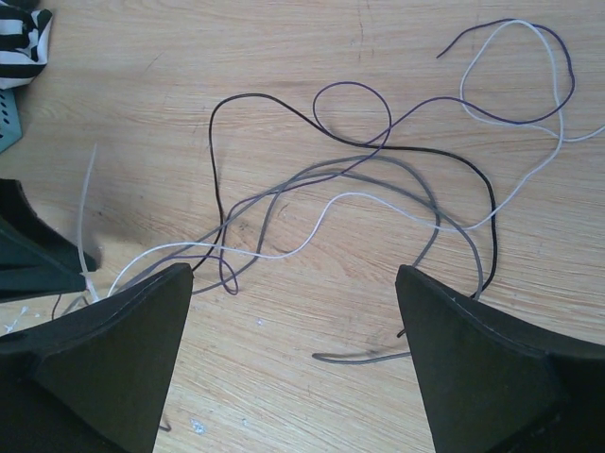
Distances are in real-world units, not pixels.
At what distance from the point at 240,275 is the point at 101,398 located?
26.3 centimetres

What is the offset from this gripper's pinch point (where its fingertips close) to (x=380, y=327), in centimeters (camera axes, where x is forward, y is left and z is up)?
(14.5, -6.6, -6.1)

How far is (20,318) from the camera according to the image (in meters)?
0.429

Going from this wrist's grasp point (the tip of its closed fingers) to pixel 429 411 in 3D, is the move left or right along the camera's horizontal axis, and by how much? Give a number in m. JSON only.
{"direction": "right", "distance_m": 0.044}

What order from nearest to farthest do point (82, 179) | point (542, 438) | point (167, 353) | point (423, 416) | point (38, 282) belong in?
point (542, 438), point (167, 353), point (423, 416), point (38, 282), point (82, 179)

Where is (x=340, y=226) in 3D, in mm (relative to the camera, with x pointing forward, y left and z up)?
(325, -31, 2)

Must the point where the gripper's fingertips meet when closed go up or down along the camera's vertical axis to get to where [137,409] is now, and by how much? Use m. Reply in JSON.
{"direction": "down", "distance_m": 0.032}

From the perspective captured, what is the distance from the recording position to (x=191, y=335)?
1.145 ft

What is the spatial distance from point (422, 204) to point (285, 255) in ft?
0.411

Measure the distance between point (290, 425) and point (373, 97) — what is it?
0.294 meters

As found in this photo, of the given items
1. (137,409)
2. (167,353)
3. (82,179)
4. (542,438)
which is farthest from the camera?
(82,179)

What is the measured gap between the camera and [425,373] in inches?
4.57

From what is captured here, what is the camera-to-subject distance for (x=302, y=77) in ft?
1.224

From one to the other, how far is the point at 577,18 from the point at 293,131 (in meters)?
0.251

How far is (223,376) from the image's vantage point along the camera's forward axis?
0.329m

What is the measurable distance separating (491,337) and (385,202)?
246 mm

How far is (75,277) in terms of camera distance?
0.309m

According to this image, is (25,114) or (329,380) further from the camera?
(25,114)

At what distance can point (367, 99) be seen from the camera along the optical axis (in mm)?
344

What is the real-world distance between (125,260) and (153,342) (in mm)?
320

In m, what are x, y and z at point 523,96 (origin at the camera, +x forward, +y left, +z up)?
(0.297, -0.177, 0.107)

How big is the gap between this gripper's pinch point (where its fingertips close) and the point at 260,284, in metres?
0.195

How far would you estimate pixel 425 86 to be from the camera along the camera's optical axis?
0.327 meters

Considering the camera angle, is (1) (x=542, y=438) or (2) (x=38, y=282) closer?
(1) (x=542, y=438)

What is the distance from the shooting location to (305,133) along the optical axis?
0.357 meters

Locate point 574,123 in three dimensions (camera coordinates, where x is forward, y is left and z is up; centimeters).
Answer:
(28.0, -20.6, 8.1)

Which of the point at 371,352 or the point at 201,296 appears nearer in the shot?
the point at 371,352
